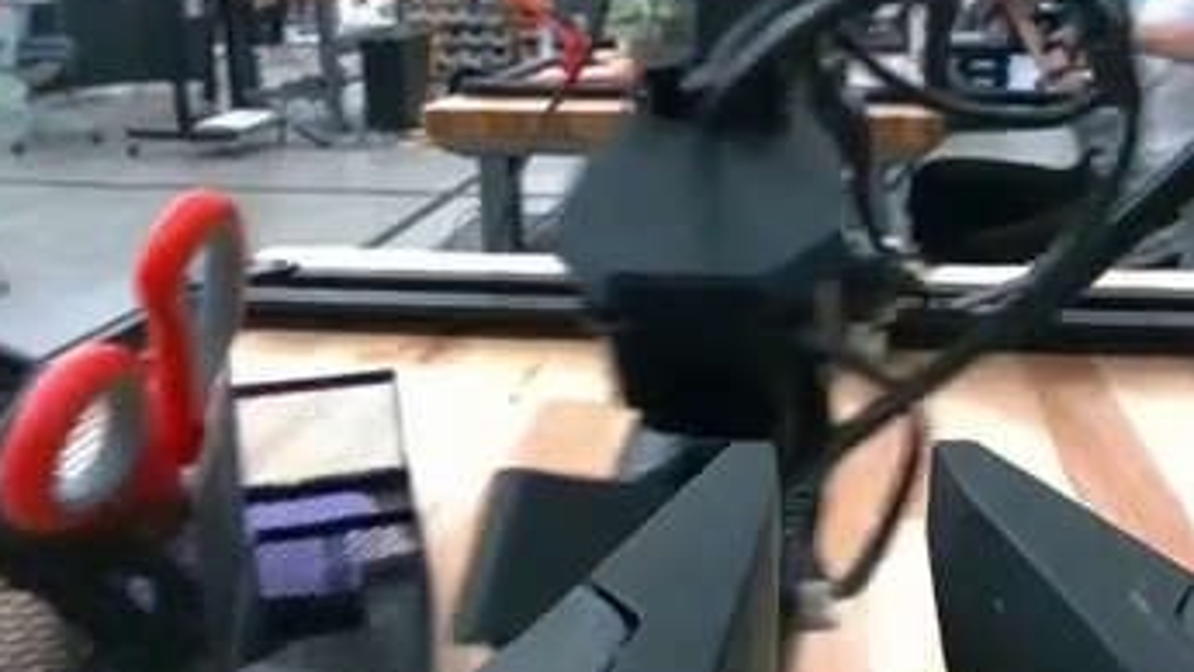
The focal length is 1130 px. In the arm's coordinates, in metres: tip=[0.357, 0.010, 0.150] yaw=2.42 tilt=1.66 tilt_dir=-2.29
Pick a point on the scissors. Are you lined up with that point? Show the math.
Scissors: at (109, 431)
Spot straight below the gripper: below the image
Error right in the image ≈ -0.150 m
Error up in the image ≈ 0.120 m
Image right, in the arm's axes = (cos(yaw), sin(yaw)) = (cos(2.42), sin(2.42)) = (-0.751, 0.661)
Image up, in the arm's axes = (-sin(yaw), cos(yaw)) = (-0.661, -0.751)
Move = error right × image right + error up × image up = -0.150 × (-0.751, 0.661) + 0.120 × (-0.661, -0.751) = (0.033, -0.189) m
New position = tip + move = (0.357, 0.010) + (0.033, -0.189) = (0.390, -0.179) m
Distance to move = √(0.033² + (-0.189)²) = 0.192 m
Lined up (within 0.02 m)? 0.192 ≥ 0.02, so no
